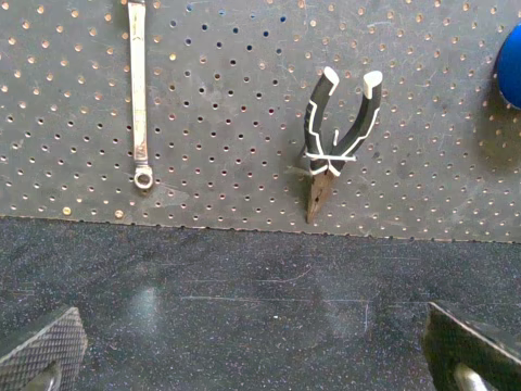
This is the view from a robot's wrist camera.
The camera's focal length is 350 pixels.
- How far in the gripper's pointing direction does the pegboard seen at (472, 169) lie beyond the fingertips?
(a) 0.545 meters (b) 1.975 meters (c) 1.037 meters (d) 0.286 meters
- d
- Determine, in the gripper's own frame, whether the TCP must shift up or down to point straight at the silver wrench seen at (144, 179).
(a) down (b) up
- a
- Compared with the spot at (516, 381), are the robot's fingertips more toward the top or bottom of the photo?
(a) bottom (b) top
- b
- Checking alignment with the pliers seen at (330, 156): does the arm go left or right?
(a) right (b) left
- a
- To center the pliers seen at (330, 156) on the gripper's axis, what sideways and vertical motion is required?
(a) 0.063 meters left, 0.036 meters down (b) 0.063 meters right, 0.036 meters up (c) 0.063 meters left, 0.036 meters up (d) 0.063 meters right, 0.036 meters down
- d
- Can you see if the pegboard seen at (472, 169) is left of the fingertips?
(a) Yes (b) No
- b
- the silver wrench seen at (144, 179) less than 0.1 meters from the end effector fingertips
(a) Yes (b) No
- b
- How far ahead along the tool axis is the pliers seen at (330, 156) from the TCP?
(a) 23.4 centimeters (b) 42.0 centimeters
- a
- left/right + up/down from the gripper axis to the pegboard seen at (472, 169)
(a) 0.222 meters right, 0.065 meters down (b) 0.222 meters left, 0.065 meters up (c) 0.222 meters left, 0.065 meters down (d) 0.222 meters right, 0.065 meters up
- a
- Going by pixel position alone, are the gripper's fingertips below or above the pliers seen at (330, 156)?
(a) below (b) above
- a
